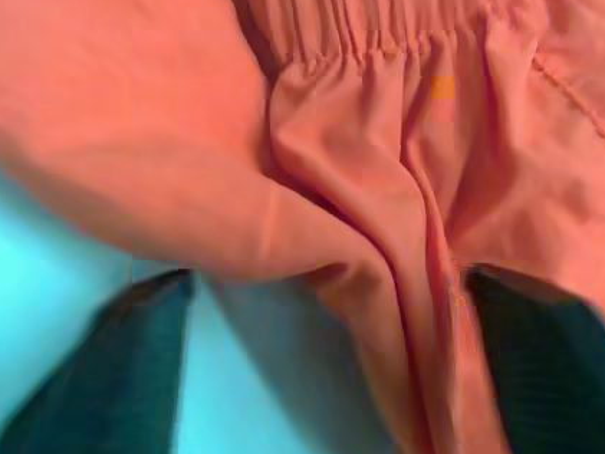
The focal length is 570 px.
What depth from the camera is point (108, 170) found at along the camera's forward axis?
8.5 cm

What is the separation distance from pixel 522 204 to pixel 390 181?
3.3 centimetres

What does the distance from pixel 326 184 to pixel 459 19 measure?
51 millimetres

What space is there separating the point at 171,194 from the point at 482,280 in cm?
5.1

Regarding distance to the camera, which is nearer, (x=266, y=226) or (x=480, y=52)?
(x=266, y=226)

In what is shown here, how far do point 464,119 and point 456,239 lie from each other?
1.05 inches

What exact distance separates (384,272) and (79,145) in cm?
5.4

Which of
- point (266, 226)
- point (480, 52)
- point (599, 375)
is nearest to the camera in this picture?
point (599, 375)

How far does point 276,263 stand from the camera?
0.096 metres

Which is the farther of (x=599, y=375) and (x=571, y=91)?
(x=571, y=91)

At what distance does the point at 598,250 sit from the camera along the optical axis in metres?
0.126

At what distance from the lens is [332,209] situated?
0.106 metres

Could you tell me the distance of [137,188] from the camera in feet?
0.284

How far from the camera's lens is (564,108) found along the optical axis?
0.424 feet

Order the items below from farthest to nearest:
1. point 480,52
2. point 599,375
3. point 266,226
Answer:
point 480,52 > point 266,226 > point 599,375

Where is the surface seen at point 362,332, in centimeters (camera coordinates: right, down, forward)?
(1.1, 1.9, 10.3)

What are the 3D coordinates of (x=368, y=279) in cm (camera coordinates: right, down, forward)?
(1.2, 0.9, 9.9)

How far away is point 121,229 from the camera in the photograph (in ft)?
0.296

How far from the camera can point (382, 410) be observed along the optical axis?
0.108 m

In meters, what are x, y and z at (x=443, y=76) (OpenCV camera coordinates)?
(0.030, -0.032, 0.121)

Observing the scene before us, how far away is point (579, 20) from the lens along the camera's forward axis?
13.3cm

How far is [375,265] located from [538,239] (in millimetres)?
42
